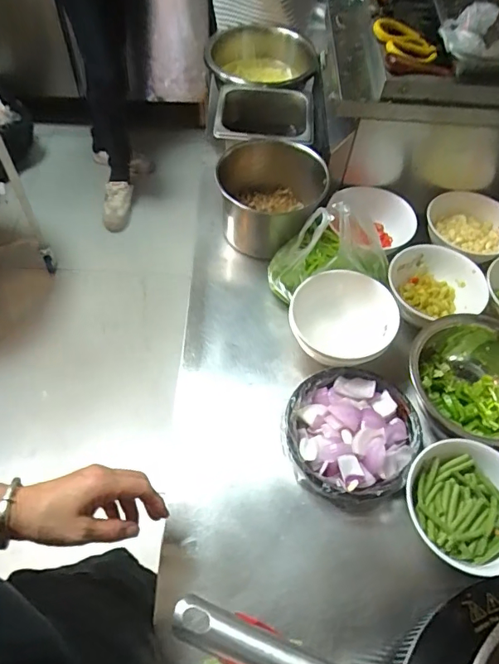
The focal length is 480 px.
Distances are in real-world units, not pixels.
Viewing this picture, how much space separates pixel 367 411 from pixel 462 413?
13.9 centimetres

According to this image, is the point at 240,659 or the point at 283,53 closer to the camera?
the point at 240,659

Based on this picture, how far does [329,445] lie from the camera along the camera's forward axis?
0.582 metres

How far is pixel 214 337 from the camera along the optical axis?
0.736 metres

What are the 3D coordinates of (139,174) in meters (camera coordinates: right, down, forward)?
(-0.523, -0.752, 2.272)

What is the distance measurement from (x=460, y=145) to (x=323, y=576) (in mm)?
672

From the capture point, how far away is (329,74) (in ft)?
2.837

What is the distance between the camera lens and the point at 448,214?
0.820 meters

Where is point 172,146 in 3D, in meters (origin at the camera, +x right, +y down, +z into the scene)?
(-0.381, -0.926, 2.375)

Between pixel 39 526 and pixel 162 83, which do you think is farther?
pixel 162 83

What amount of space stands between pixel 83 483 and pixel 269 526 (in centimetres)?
24.6

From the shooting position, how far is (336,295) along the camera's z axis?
693mm

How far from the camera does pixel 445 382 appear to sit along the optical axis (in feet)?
2.181

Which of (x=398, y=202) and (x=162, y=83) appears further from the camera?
(x=162, y=83)

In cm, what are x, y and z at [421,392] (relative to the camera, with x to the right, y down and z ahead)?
(23.1, 8.2, 64.0)

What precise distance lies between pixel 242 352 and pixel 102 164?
1.879 m

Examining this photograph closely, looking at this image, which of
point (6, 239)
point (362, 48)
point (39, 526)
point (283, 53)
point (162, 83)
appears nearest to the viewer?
point (39, 526)

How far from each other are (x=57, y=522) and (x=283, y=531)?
0.894 ft

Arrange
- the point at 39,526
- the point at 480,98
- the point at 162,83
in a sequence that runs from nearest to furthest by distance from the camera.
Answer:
the point at 39,526 → the point at 480,98 → the point at 162,83

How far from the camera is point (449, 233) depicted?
0.804 meters

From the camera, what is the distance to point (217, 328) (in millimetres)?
743

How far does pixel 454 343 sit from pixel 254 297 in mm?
309

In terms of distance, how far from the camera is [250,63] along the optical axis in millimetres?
1045
